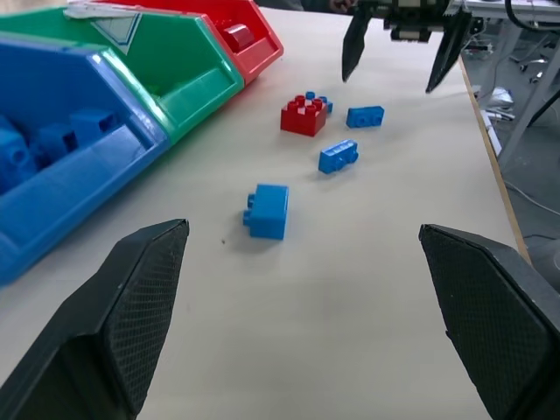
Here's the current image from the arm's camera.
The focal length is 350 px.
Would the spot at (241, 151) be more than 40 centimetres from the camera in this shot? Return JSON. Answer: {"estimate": false}
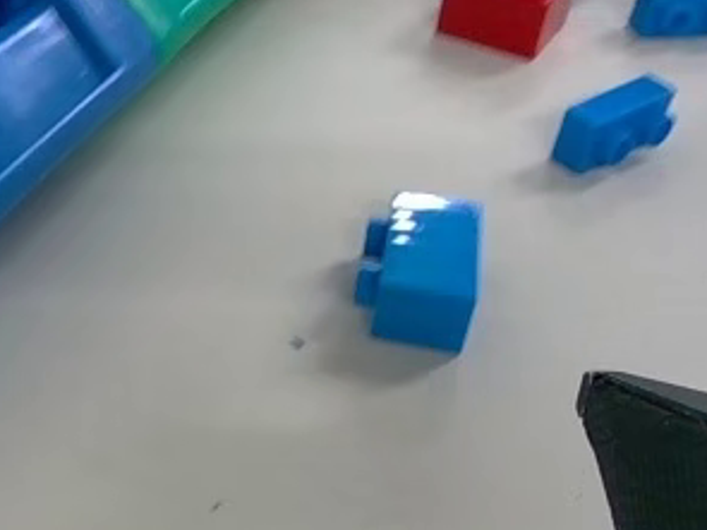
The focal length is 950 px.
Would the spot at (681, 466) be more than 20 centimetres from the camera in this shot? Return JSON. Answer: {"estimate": false}
